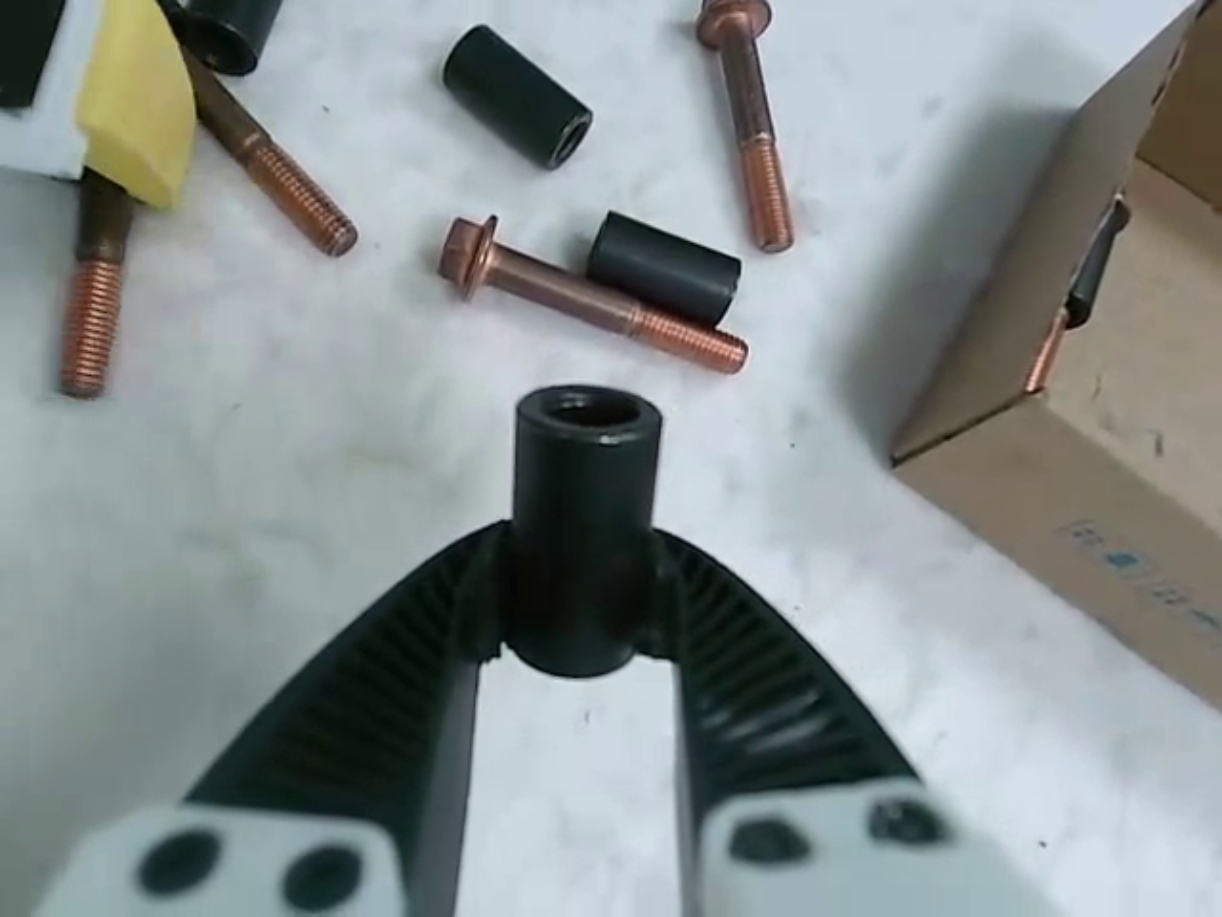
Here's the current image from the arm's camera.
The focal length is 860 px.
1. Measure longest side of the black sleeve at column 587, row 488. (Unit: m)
~0.042 metres.
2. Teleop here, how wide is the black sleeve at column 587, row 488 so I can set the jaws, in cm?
~2.0 centimetres.
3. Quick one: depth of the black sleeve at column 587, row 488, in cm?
~11.3 centimetres.
